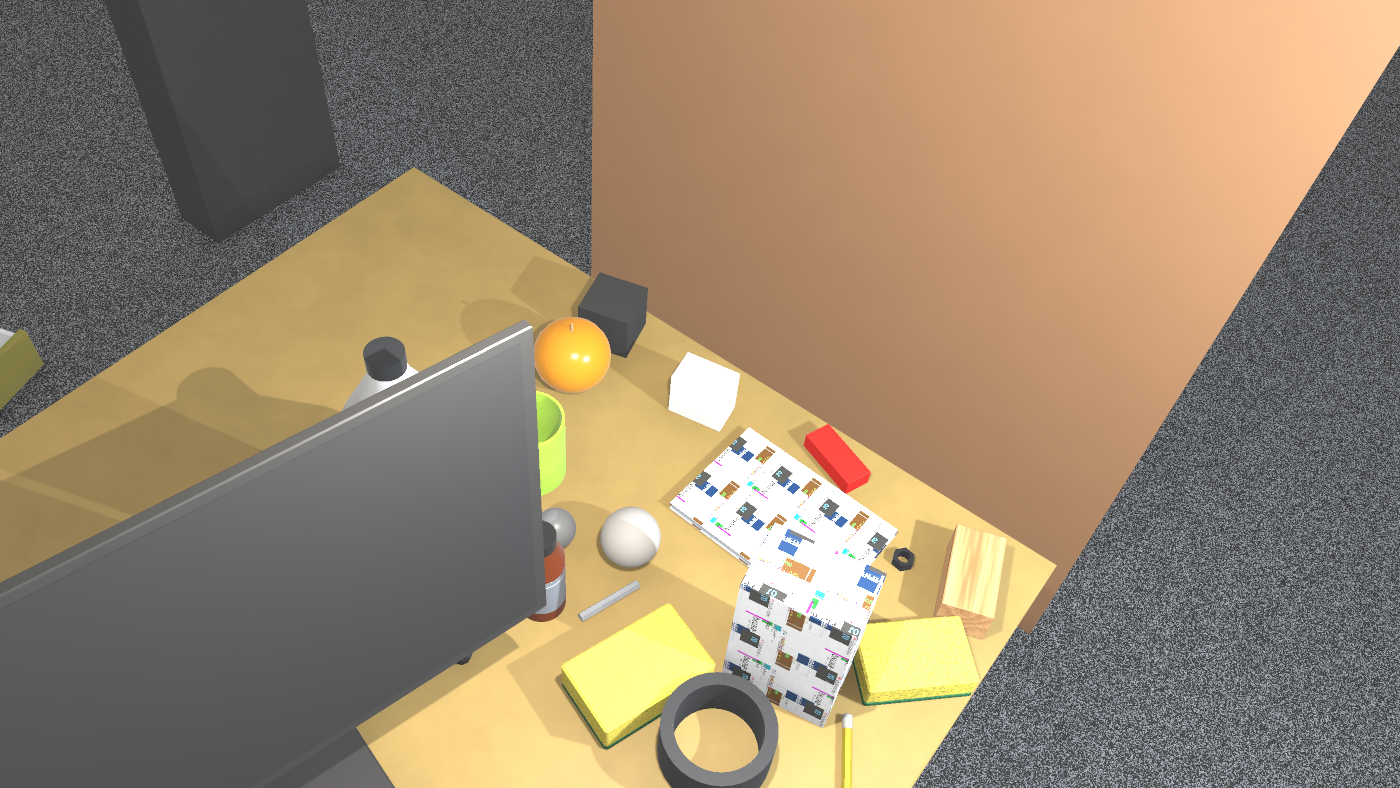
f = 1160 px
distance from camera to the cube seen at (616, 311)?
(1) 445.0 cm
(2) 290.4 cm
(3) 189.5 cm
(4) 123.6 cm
4

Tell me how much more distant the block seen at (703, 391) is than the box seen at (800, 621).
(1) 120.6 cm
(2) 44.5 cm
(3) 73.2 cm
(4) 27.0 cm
4

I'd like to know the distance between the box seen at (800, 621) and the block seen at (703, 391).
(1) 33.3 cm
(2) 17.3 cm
1

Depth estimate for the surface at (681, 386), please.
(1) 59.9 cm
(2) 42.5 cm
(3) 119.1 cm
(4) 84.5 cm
3

